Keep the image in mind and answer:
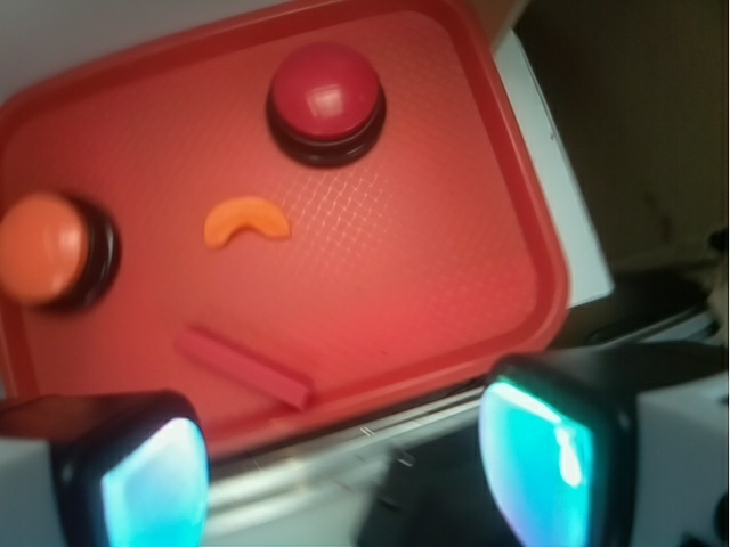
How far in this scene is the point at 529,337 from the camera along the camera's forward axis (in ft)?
0.862

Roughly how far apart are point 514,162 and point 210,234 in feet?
0.759

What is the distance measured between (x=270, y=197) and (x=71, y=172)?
16.1cm

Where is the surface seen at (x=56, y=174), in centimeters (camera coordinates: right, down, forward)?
(-22.9, -8.2, 28.1)

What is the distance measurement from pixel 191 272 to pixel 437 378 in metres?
0.192

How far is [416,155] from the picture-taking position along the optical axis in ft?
0.936

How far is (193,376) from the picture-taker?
26.5 cm

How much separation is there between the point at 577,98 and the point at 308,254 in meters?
0.254

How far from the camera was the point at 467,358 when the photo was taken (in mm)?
266

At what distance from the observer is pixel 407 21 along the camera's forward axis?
297 millimetres

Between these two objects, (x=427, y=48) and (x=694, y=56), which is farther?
(x=427, y=48)

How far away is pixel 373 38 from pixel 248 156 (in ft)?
0.461

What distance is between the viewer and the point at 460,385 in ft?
0.861

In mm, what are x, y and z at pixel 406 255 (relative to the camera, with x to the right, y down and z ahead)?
(44, -17, 277)

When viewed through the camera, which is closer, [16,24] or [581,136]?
[16,24]

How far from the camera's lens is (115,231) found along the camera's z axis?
27.5 centimetres

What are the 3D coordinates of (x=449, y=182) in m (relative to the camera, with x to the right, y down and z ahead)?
(0.078, -0.073, 0.283)

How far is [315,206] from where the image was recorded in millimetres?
280

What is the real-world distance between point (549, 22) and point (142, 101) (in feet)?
1.119

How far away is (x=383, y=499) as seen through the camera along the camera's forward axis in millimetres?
239
